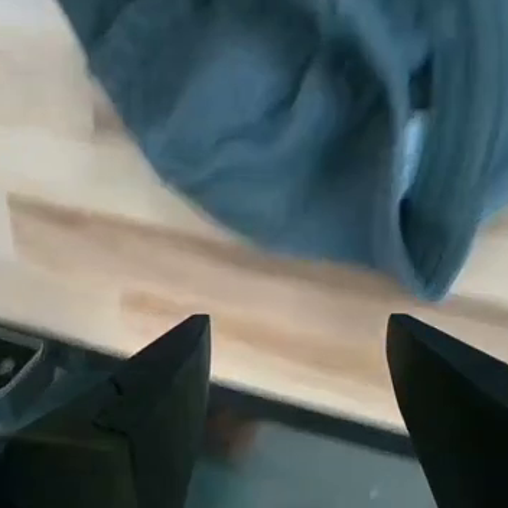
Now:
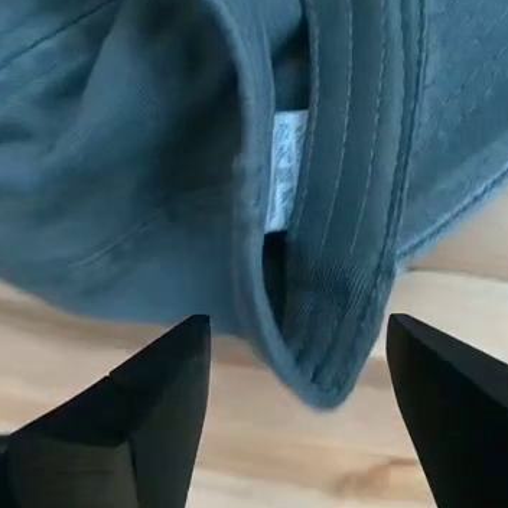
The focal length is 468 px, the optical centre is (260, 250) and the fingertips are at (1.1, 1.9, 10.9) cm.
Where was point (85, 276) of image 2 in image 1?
[273, 224]
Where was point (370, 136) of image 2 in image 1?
[470, 131]
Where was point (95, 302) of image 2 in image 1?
[277, 241]
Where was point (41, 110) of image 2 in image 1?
[265, 120]
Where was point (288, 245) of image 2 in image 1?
[411, 204]
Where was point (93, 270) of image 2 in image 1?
[278, 220]
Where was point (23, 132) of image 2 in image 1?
[253, 132]
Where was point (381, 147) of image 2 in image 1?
[477, 139]
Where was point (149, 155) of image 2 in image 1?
[321, 146]
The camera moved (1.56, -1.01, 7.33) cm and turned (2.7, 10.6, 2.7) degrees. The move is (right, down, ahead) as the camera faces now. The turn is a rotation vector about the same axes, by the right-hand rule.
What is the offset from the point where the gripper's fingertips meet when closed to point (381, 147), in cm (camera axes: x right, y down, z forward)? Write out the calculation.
In image 1: (477, 139)
Lens distortion: small, but there's too little parallax to triangulate reliably
Depth ~ 11.4 cm
Right of the camera = (x - centre x) * depth / focal length = (381 - 260) * 11.4 / 468 = 2.9 cm
Down from the camera = (y - centre y) * depth / focal length = (147 - 250) * 11.4 / 468 = -2.5 cm
Offset = (right, down, depth) - fingertips = (2.9, -2.5, 11.4) - (1.1, 1.9, 10.9) = (1.8, -4.4, 0.5) cm
If I closed now, would that point be between the fingertips? no
